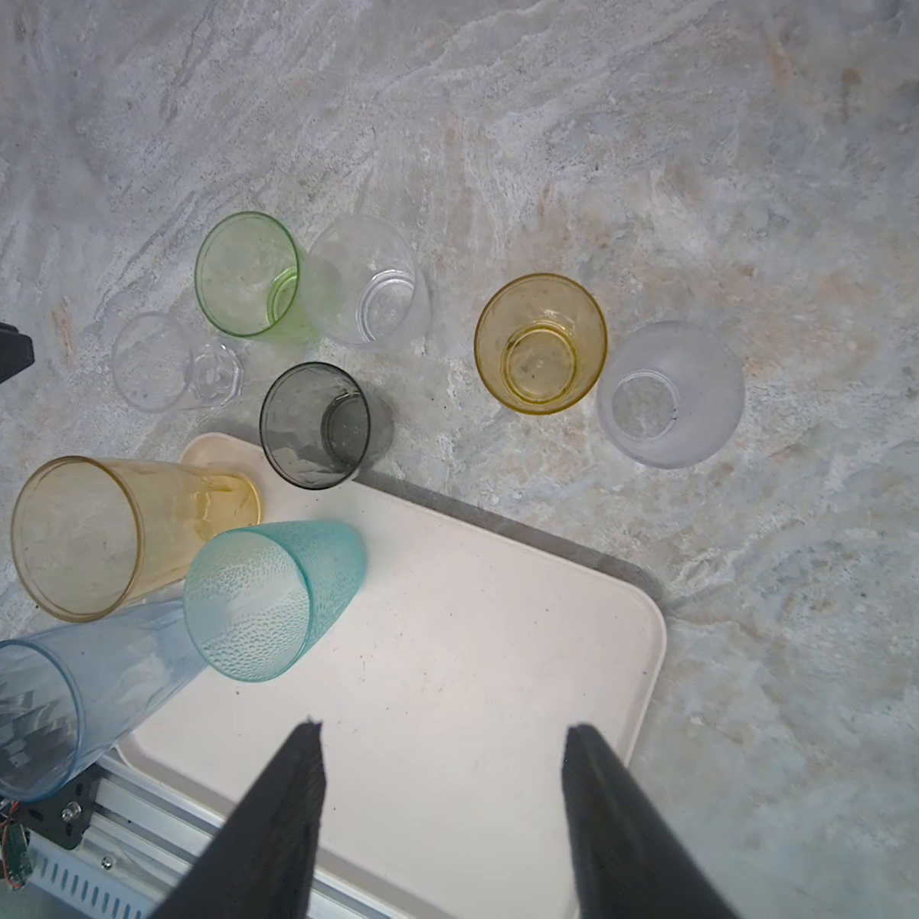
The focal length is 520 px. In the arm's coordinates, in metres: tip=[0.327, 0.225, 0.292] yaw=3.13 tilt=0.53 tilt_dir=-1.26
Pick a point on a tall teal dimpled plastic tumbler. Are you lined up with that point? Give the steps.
Tall teal dimpled plastic tumbler: pixel (276, 579)
Going straight down, the gripper lands at: (526, 551)
Offset right in the image ~ -0.130 m
Offset up in the image ~ -0.005 m
Image right, in the arm's axes = (cos(yaw), sin(yaw)) = (cos(3.13), sin(3.13)) = (-1.000, 0.012)
Image up, in the arm's axes = (-sin(yaw), cos(yaw)) = (-0.012, -1.000)
Move = offset right * image right + offset up * image up = -0.130 * (-1.000, 0.012) + (-0.005) * (-0.012, -1.000) = (0.130, 0.003) m
Goal = tip + move = (0.327, 0.225) + (0.130, 0.003) = (0.457, 0.228) m
Length of the move = sqrt(0.130**2 + 0.003**2) = 0.130 m
Lined up (within 0.02 m)? 0.130 >= 0.02, so no
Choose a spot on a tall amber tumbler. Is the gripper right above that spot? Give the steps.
Tall amber tumbler: pixel (112, 521)
Going straight down, the gripper lands at: (526, 551)
Offset right in the image ~ -0.213 m
Offset up in the image ~ 0.025 m
Image right, in the arm's axes = (cos(yaw), sin(yaw)) = (cos(3.13), sin(3.13)) = (-1.000, 0.012)
Image up, in the arm's axes = (-sin(yaw), cos(yaw)) = (-0.012, -1.000)
Move = offset right * image right + offset up * image up = -0.213 * (-1.000, 0.012) + 0.025 * (-0.012, -1.000) = (0.213, -0.028) m
Goal = tip + move = (0.327, 0.225) + (0.213, -0.028) = (0.540, 0.197) m
Length of the move = sqrt(0.213**2 + (-0.028)**2) = 0.215 m
Lined up (within 0.02 m)? 0.215 >= 0.02, so no
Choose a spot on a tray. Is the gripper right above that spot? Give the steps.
Tray: pixel (485, 645)
Going straight down, the gripper lands at: (526, 551)
Offset right in the image ~ -0.029 m
Offset up in the image ~ -0.066 m
Image right, in the arm's axes = (cos(yaw), sin(yaw)) = (cos(3.13), sin(3.13)) = (-1.000, 0.012)
Image up, in the arm's axes = (-sin(yaw), cos(yaw)) = (-0.012, -1.000)
Move = offset right * image right + offset up * image up = -0.029 * (-1.000, 0.012) + (-0.066) * (-0.012, -1.000) = (0.030, 0.066) m
Goal = tip + move = (0.327, 0.225) + (0.030, 0.066) = (0.357, 0.291) m
Length of the move = sqrt(0.030**2 + 0.066**2) = 0.072 m
Lined up (within 0.02 m)? 0.072 >= 0.02, so no
